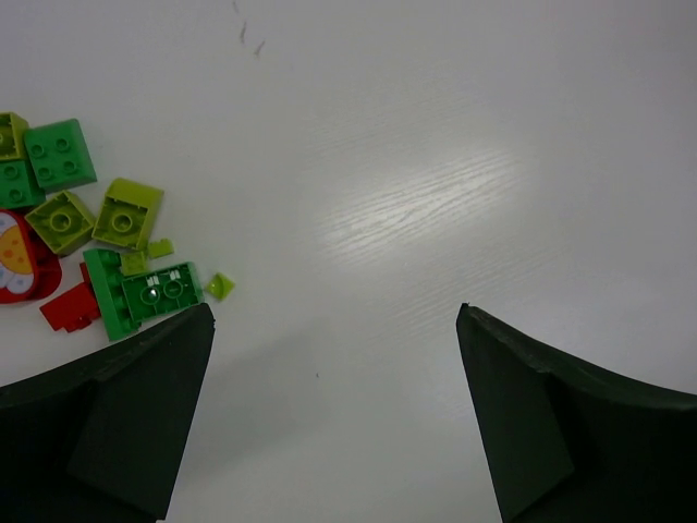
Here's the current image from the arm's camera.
Which horizontal side of the lime brick near <61, 220> does the robot's hand occupy in the photo?

right

Does the red lego brick near <71, 311> sit left of your fingertips? True or false?

true

For moving the red lego brick near <71, 311> to the lime brick near <61, 220>, state the direction in the image: up or down.

up

